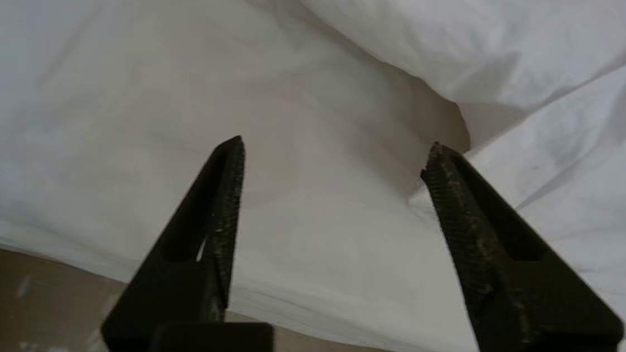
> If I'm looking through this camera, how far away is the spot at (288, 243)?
About 23.1 cm
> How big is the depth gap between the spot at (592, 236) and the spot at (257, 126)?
About 3.2 cm
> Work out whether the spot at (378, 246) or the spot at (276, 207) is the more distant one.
The spot at (378, 246)
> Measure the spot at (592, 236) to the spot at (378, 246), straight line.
About 14.1 cm
